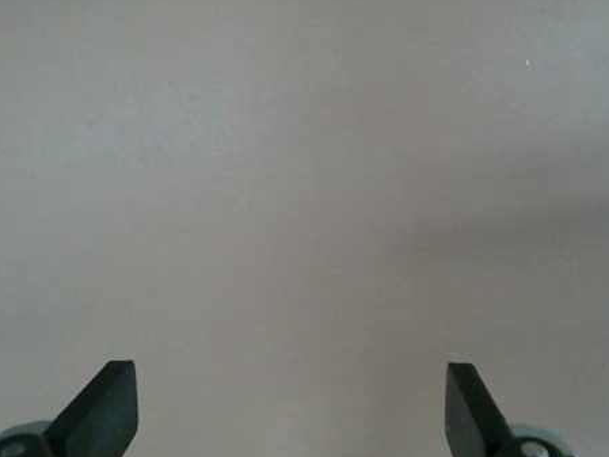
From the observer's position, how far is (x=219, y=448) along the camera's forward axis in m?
0.69

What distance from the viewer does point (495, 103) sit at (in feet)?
1.96

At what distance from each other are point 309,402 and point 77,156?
1.367ft

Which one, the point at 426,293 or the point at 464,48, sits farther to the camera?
the point at 426,293

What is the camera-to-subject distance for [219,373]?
67.7 centimetres

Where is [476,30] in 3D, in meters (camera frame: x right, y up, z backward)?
(0.199, 0.228, -0.585)

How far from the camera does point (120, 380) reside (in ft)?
0.47

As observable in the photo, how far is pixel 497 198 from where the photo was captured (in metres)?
0.62

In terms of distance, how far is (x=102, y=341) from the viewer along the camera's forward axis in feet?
2.23

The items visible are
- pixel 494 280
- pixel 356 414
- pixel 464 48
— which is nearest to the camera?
pixel 464 48

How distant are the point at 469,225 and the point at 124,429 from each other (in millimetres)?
539

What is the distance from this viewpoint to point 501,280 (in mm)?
634

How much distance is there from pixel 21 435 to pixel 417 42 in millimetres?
574

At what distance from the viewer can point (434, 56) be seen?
593 mm

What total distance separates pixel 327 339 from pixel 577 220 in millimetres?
335

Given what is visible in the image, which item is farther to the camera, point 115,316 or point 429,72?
point 115,316

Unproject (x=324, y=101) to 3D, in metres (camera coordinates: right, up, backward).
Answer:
(0.024, 0.150, -0.609)

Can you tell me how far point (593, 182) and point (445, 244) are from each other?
0.19m

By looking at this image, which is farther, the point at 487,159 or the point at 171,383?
the point at 171,383

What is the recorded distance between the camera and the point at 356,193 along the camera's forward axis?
625 mm

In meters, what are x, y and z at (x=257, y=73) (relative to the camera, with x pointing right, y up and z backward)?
(-0.055, 0.181, -0.608)

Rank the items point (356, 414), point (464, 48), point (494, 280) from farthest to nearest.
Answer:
point (356, 414) → point (494, 280) → point (464, 48)

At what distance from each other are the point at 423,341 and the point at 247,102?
14.20 inches
